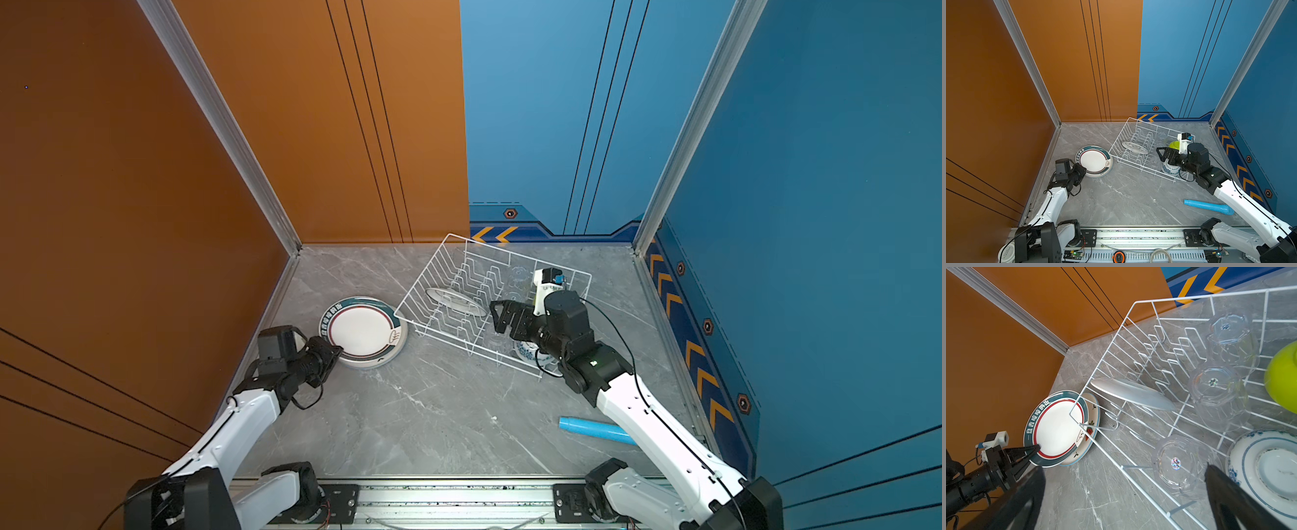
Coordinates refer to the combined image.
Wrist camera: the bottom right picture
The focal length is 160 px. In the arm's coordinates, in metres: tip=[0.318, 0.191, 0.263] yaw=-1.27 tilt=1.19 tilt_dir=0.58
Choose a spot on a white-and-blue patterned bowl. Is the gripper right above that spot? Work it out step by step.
White-and-blue patterned bowl: pixel (1286, 476)
Going straight down, the gripper lands at: (1192, 489)
Offset right in the picture ≈ 0.093 m
Offset up in the picture ≈ 0.008 m
Picture right, in the arm's axes = (cos(yaw), sin(yaw)) = (cos(-1.27), sin(-1.27)) = (0.296, -0.955)
Picture up, in the arm's axes = (-sin(yaw), cos(yaw)) = (0.955, 0.296)
Move = offset right × picture right + offset up × picture up = 0.093 × (0.296, -0.955) + 0.008 × (0.955, 0.296) = (0.035, -0.086) m
Goal = tip + move = (0.318, 0.191) + (0.035, -0.086) = (0.353, 0.105) m
Length of the move = √(0.035² + (-0.086)²) = 0.093 m
Lined up (within 0.02 m)? 0.093 ≥ 0.02, so no
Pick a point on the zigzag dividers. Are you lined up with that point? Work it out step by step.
Zigzag dividers: pixel (1174, 351)
Going straight down, the gripper lands at: (1192, 489)
Offset right in the picture ≈ 0.001 m
Offset up in the picture ≈ 0.294 m
Picture right, in the arm's axes = (cos(yaw), sin(yaw)) = (cos(-1.27), sin(-1.27)) = (0.296, -0.955)
Picture up, in the arm's axes = (-sin(yaw), cos(yaw)) = (0.955, 0.296)
Move = offset right × picture right + offset up × picture up = 0.001 × (0.296, -0.955) + 0.294 × (0.955, 0.296) = (0.281, 0.086) m
Goal = tip + move = (0.318, 0.191) + (0.281, 0.086) = (0.599, 0.277) m
Length of the move = √(0.281² + 0.086²) = 0.294 m
Lined up (within 0.02 m)? 0.294 ≥ 0.02, so no
